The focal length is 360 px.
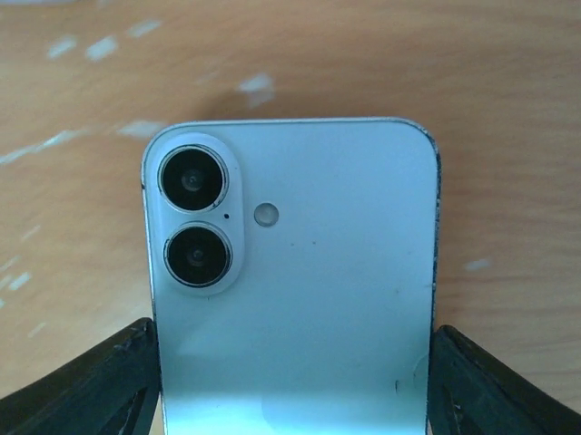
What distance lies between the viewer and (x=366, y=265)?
3.27 inches

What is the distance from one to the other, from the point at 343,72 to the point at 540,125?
5.0 centimetres

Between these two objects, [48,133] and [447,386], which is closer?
[447,386]

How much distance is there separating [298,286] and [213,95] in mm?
56

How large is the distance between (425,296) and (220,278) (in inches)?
1.94

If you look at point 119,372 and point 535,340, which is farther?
point 535,340

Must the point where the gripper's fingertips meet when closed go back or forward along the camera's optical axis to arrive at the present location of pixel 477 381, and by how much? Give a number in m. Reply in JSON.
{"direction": "back", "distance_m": 0.025}

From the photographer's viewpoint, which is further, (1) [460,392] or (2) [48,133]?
(2) [48,133]

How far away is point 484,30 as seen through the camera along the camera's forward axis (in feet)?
0.279

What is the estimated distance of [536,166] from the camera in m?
0.088

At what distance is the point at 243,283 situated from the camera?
3.29 inches

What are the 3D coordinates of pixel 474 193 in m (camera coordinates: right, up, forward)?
(0.047, 0.006, 0.091)

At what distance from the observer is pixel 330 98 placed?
0.092 meters

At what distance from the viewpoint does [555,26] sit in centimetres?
8.3

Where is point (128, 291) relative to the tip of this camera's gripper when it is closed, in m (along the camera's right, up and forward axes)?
(-0.051, 0.009, 0.013)

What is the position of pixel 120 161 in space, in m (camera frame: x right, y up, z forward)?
(-0.049, 0.016, 0.103)

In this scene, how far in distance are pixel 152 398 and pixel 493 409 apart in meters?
0.078

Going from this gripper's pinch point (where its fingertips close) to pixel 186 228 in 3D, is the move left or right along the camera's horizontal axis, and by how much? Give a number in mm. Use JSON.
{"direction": "left", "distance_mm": 25}

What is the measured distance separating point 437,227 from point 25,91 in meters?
0.121

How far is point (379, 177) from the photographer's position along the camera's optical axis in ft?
0.266

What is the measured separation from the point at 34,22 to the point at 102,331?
0.307ft

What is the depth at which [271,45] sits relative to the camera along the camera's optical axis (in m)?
0.092

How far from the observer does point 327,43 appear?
90 mm

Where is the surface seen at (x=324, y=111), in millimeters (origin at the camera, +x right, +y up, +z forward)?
(9, 27, 93)

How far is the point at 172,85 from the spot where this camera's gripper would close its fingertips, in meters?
0.076
